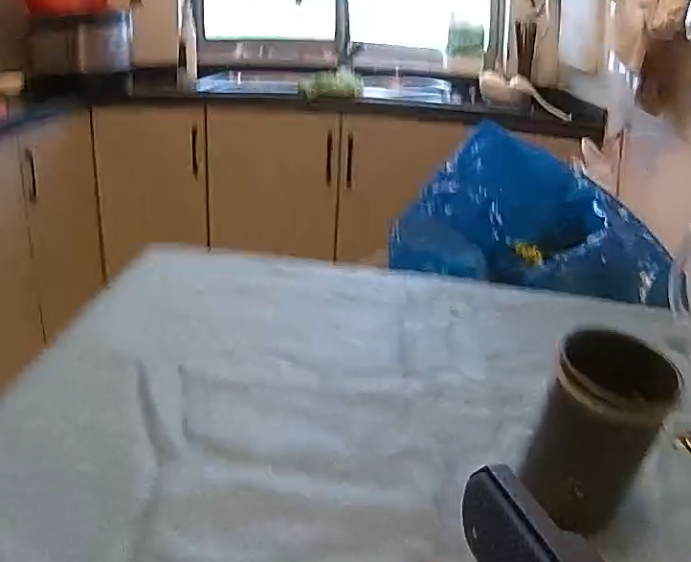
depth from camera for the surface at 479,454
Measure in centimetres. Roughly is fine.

~39 cm

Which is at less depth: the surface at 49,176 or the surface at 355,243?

the surface at 49,176

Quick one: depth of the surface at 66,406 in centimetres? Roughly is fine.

~38 cm

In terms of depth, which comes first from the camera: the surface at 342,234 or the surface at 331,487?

the surface at 331,487

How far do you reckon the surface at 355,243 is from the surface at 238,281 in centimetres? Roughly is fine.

~105 cm

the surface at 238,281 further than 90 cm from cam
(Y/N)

N

